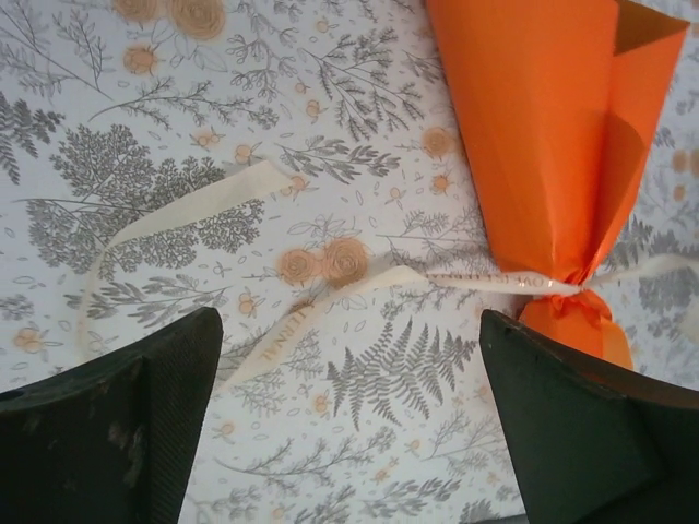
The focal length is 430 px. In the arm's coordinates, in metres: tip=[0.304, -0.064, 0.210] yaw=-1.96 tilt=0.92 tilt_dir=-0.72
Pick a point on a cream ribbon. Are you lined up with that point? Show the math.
Cream ribbon: pixel (260, 179)
Going straight down, the gripper lands at: (250, 283)
Gap right in the image ≈ 0.007 m
Gap up in the image ≈ 0.082 m
Image right, in the arm's axes = (cos(yaw), sin(yaw)) = (cos(-1.96), sin(-1.96)) = (-0.379, -0.925)
Image up, in the arm's axes = (-sin(yaw), cos(yaw)) = (0.925, -0.379)
Move = gap right × image right + gap up × image up = 0.007 × (-0.379, -0.925) + 0.082 × (0.925, -0.379) = (0.073, -0.038) m
Goal = tip + move = (0.304, -0.064) + (0.073, -0.038) = (0.377, -0.102) m
Length of the move = √(0.073² + (-0.038)²) = 0.082 m
Lined up (within 0.02 m)? 0.082 ≥ 0.02, so no
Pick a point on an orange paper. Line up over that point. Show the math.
Orange paper: pixel (559, 82)
Going straight down, the gripper lands at: (250, 283)
Gap right in the image ≈ 0.207 m
Gap up in the image ≈ 0.149 m
Image right, in the arm's axes = (cos(yaw), sin(yaw)) = (cos(-1.96), sin(-1.96)) = (-0.379, -0.925)
Image up, in the arm's axes = (-sin(yaw), cos(yaw)) = (0.925, -0.379)
Move = gap right × image right + gap up × image up = 0.207 × (-0.379, -0.925) + 0.149 × (0.925, -0.379) = (0.059, -0.248) m
Goal = tip + move = (0.304, -0.064) + (0.059, -0.248) = (0.363, -0.312) m
Length of the move = √(0.059² + (-0.248)²) = 0.255 m
Lined up before moving (within 0.02 m)? 0.255 ≥ 0.02, so no
